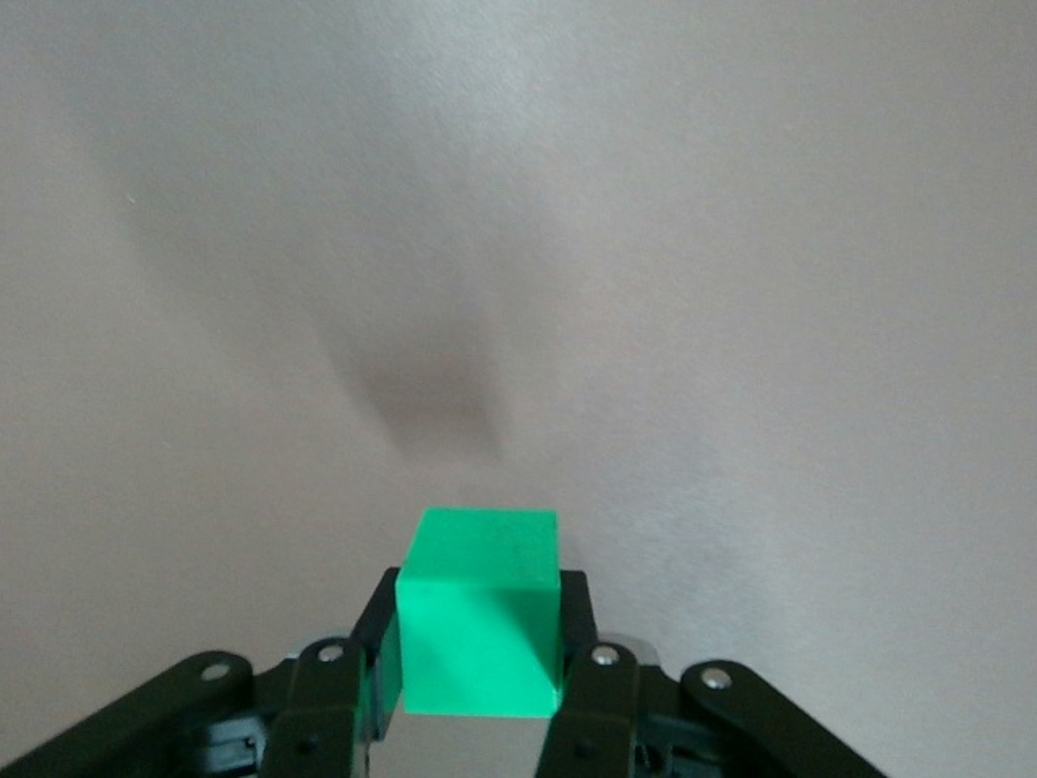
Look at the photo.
<question>Can the hand, opened 3 inches, get around the green cube? True or false?</question>
<answer>True.</answer>
<question>Along whichever side is longest, how long is the green cube (inches)? Roughly is fine. Digits only.</question>
<answer>2</answer>
